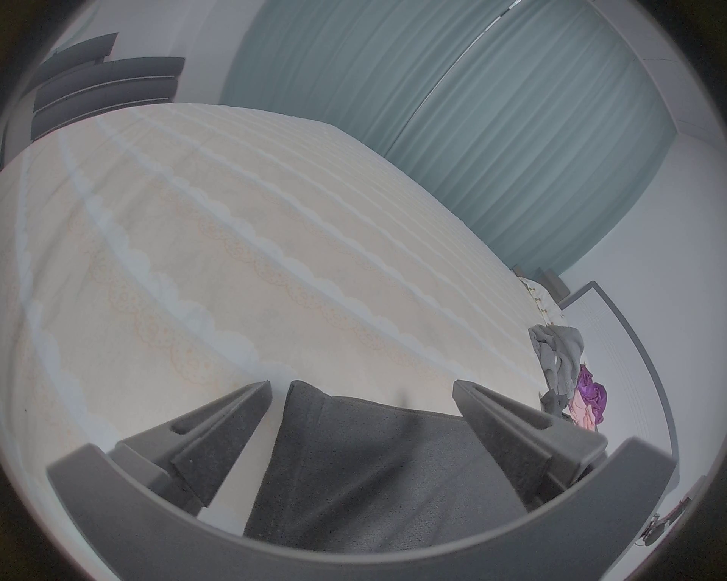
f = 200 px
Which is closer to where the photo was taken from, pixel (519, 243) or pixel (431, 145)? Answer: pixel (431, 145)
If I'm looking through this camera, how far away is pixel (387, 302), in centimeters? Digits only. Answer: 18.2
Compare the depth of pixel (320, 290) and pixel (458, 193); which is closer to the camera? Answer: pixel (320, 290)
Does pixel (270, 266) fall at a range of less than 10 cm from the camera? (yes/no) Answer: No
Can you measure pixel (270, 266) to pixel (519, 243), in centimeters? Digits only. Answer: 172.8
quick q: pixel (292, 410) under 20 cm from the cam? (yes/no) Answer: Yes
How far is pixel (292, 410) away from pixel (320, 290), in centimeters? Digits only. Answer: 8.6
